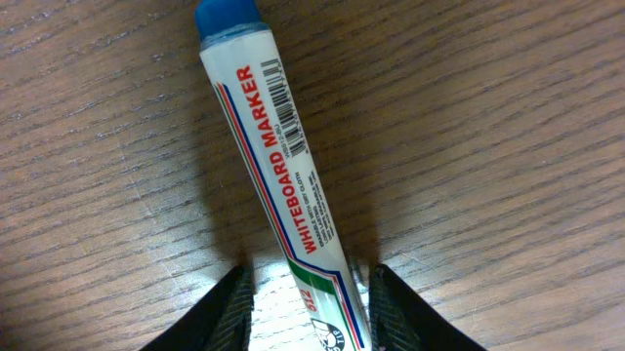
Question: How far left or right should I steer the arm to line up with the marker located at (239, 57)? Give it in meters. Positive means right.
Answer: -0.014

